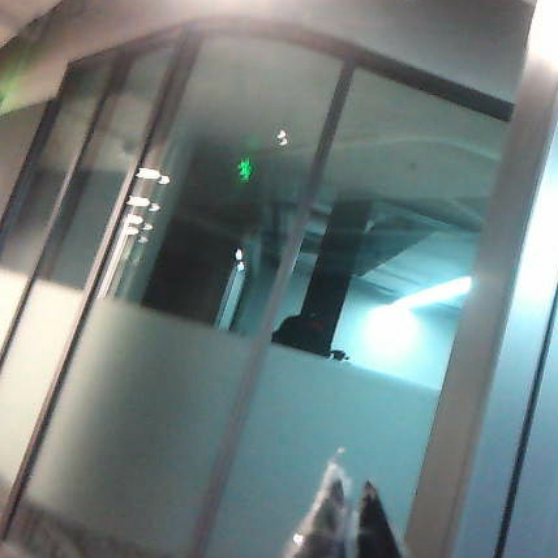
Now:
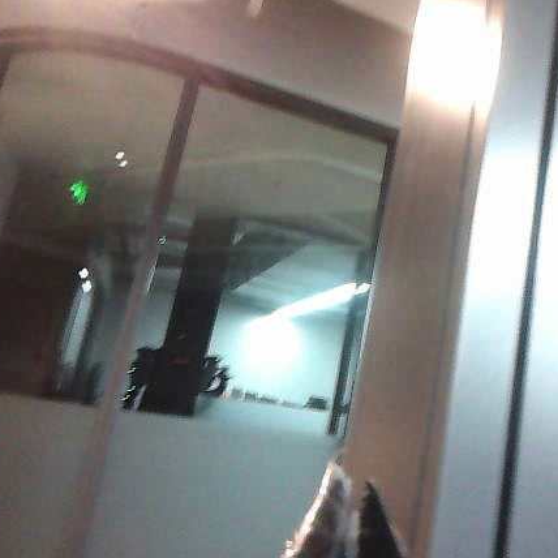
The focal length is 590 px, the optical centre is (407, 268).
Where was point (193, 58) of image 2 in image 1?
[351, 38]
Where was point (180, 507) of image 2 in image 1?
[316, 431]
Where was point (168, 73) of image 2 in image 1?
[330, 57]
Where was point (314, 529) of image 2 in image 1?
on the gripper
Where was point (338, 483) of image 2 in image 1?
on the gripper
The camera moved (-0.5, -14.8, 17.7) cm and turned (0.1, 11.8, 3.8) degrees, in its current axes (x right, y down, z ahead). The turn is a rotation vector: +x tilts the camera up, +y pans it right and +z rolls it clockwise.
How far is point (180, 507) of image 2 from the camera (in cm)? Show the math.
Match in image 1: (316, 431)
Lens distortion: small
Without the rotation = (316, 431) rotated by (-0.1, -11.8, -3.8) degrees = (198, 451)
Disparity in y = 451 - 507 = -56 px
Pixels from centre = 451 - 268 = 183 px
Depth = (focal length · move down - pixels from centre · move ahead) / disparity = (590 · (-14.8) - 183 · 17.7) / (-56) = (-8732 - 3239.1) / (-56) = -11971.1 / (-56) = 213.8 cm
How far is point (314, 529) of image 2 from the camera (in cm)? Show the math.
Match in image 1: it moves with the camera, so can't triangulate
Depth by eye ≈ 8.3 cm
